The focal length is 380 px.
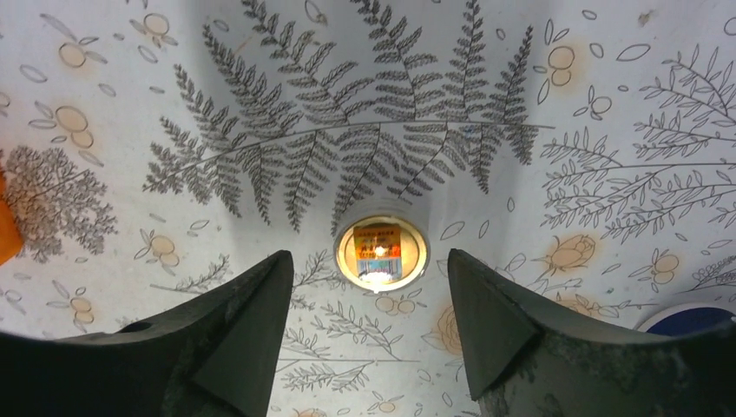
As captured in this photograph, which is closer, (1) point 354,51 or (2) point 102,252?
(1) point 354,51

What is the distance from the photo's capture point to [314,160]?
0.148 m

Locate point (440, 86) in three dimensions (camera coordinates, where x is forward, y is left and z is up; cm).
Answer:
(13.5, -2.5, 4.5)

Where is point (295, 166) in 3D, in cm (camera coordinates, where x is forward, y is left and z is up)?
(15.0, 3.0, 1.8)

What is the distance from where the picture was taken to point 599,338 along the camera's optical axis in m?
0.063

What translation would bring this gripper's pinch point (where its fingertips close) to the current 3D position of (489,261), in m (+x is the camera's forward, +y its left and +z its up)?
(0.020, -0.054, -0.004)

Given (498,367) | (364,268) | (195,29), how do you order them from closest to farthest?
1. (498,367)
2. (195,29)
3. (364,268)

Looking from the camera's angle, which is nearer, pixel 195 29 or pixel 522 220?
pixel 195 29

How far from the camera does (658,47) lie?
0.420 ft

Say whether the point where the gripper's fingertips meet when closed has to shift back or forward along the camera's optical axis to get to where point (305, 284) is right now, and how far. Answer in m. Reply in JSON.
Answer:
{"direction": "forward", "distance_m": 0.027}

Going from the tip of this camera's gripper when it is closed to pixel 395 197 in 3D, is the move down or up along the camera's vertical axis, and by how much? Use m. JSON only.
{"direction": "up", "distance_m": 0.025}

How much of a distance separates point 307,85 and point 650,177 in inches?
5.51

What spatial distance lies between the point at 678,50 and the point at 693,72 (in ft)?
0.036

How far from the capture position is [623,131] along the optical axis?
141mm

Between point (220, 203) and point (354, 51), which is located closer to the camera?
point (354, 51)

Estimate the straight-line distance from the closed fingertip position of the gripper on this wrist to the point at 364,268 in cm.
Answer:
0.7

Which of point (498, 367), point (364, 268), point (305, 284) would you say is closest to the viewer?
point (498, 367)

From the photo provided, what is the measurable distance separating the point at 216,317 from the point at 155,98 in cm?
9.7

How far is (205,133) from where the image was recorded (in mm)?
144

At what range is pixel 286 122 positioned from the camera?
0.142 metres

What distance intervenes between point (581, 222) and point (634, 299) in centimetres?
5.5

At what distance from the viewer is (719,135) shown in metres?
0.142

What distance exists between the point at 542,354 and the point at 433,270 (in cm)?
10.4

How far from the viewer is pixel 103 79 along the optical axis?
0.135m

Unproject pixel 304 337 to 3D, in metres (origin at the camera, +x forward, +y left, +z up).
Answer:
(0.192, 0.035, -0.064)

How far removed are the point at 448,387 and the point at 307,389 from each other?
7.9 centimetres

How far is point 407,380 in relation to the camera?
20.6cm
